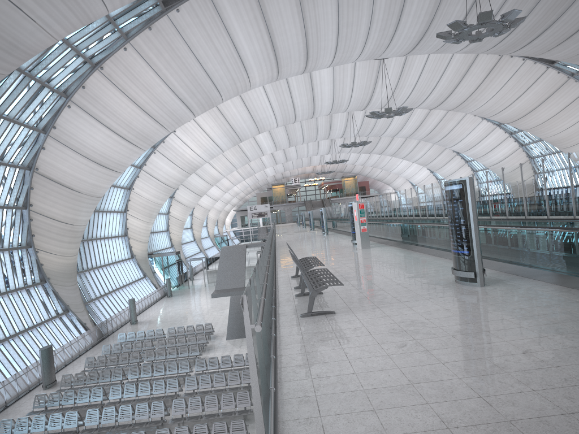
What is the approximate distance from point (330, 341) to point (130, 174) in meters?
41.5

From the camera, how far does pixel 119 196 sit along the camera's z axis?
43.7 m

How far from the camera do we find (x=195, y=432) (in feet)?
46.7

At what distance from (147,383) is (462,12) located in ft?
86.2

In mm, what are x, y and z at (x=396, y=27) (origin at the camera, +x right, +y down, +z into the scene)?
(6458, -11399, 30220)

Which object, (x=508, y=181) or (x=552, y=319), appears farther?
(x=508, y=181)

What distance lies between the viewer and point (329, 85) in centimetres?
4566

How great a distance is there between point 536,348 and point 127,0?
1758 centimetres

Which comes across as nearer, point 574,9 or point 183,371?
point 183,371

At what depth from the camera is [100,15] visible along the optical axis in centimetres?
1773

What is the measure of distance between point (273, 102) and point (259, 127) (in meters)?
4.39

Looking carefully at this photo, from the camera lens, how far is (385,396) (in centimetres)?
407

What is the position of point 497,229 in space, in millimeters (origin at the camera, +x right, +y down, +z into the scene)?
(4211, 257, 10134)

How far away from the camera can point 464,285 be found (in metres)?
8.82

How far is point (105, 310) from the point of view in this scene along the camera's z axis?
119 ft

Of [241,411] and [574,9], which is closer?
[241,411]

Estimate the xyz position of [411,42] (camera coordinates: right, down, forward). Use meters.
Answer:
(7.95, -11.36, 32.55)

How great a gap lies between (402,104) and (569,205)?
1708 inches

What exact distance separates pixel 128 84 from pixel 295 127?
3859 cm

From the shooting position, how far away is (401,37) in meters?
31.5

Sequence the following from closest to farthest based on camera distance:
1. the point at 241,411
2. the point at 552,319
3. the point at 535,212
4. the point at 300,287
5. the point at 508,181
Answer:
the point at 552,319
the point at 300,287
the point at 535,212
the point at 508,181
the point at 241,411

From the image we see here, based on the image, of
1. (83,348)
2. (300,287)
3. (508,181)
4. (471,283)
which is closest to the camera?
(471,283)

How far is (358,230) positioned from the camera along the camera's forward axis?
63.9ft
